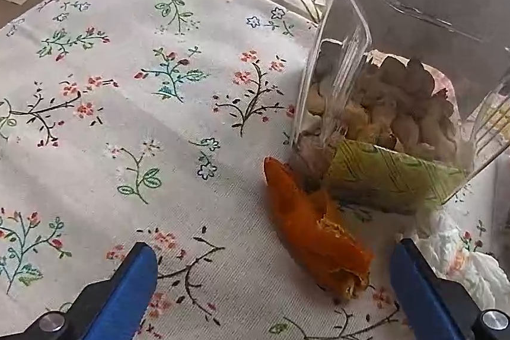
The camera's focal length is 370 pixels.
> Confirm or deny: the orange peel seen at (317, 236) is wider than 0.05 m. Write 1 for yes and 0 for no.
0
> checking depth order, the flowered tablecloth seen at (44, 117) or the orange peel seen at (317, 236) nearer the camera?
orange peel
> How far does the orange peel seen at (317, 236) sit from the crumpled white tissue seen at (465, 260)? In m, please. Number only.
0.066
